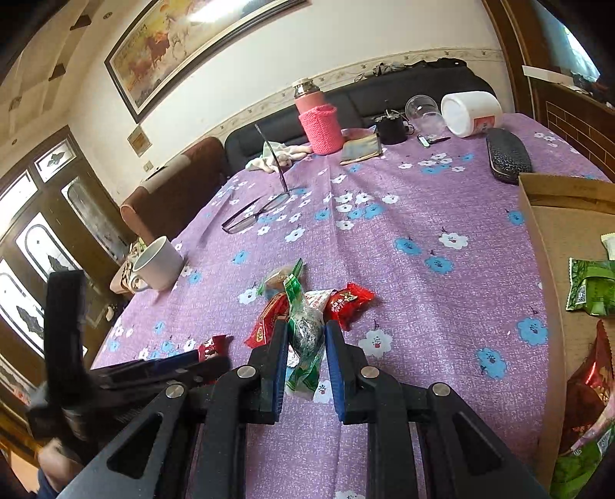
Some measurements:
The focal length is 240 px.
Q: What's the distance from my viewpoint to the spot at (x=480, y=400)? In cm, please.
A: about 9.5 cm
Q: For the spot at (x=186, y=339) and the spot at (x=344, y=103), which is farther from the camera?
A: the spot at (x=344, y=103)
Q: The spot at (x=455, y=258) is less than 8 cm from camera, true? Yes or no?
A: no
